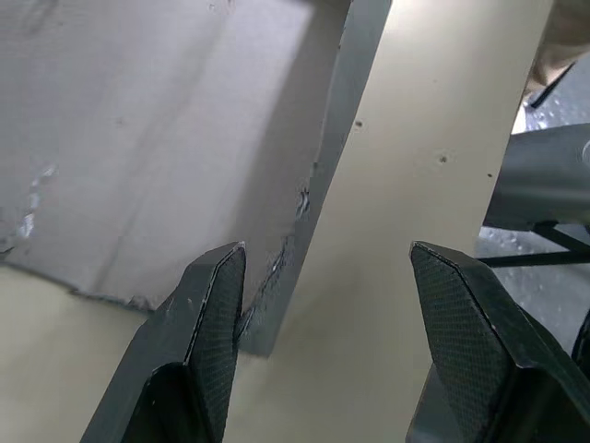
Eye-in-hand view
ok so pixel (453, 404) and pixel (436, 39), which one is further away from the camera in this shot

Pixel (436, 39).

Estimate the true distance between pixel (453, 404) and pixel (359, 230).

67 mm.

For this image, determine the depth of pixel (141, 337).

64 mm.

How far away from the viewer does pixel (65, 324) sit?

115 mm.

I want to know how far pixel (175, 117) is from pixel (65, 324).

84 mm.

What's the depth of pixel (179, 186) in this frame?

134 mm.

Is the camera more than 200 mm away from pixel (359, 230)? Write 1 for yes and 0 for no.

0

